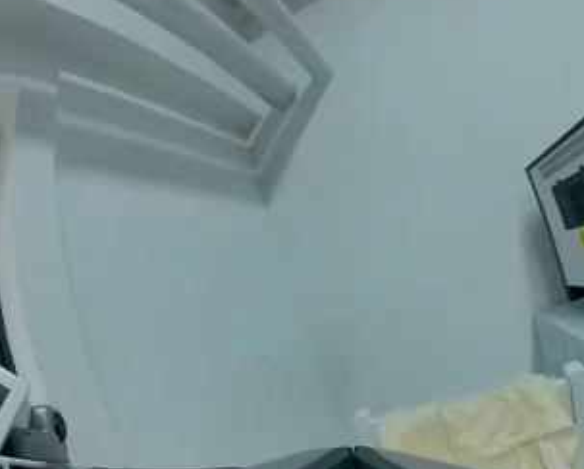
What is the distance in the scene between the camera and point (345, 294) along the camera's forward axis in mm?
1208

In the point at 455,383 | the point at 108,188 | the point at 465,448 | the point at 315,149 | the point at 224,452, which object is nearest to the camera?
the point at 465,448

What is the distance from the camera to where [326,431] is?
1044mm

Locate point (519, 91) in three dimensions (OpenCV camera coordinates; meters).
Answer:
(0.828, -0.609, 0.904)

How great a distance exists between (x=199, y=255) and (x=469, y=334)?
1.02 meters

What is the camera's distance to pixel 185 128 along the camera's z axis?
123.4 centimetres

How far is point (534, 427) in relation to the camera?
0.732 ft

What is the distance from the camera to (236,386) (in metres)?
0.83

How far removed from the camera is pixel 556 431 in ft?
0.65

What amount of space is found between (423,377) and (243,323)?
0.75 meters

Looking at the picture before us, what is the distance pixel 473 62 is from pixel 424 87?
22.7 cm

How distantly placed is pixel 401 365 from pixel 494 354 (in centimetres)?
38.1

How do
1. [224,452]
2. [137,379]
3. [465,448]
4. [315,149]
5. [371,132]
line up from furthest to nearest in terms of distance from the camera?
[315,149], [371,132], [224,452], [137,379], [465,448]

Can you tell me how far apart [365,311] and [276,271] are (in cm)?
43.7

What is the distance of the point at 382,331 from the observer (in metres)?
1.11

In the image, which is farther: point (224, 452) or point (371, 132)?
point (371, 132)

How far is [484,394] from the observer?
0.976 ft

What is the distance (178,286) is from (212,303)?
0.13 metres

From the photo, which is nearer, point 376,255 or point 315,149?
point 376,255

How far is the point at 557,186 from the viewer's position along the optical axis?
2.011ft

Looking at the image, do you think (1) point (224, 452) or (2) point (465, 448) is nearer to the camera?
(2) point (465, 448)

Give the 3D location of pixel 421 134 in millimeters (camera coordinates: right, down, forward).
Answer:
(494, -421, 1100)

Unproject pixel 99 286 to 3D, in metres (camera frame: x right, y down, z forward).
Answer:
(-0.463, 0.102, 0.652)
